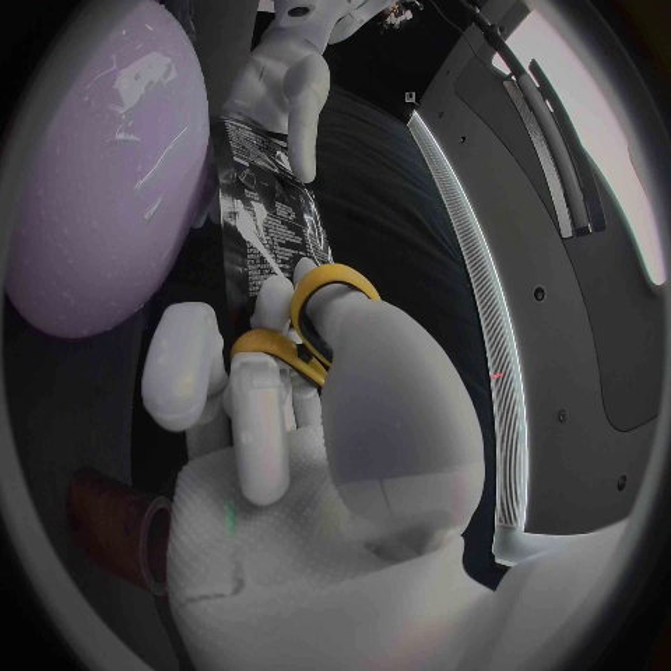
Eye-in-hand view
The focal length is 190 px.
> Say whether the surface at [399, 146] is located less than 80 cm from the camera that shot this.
No
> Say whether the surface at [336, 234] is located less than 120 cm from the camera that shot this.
Yes
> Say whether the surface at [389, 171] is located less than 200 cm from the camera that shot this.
Yes
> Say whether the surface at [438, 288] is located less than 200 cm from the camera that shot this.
Yes
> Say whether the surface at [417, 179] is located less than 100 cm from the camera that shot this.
No
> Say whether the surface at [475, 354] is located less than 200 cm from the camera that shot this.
Yes
